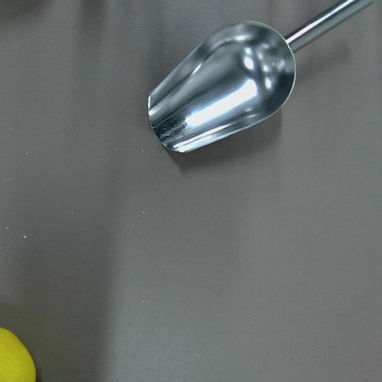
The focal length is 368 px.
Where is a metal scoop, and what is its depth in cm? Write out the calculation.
Location: (223, 85)
Edges: (241, 23), (282, 105)
Size in the image = √((282 − 241)² + (105 − 23)²) = 92 px
Actual size ≈ 8.7 cm
Depth = focal length × actual size / size in the image = 368 × 8.7 / 92 = 34.8 cm
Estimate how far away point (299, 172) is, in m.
0.38
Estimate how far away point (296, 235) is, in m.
0.37
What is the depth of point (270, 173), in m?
0.38
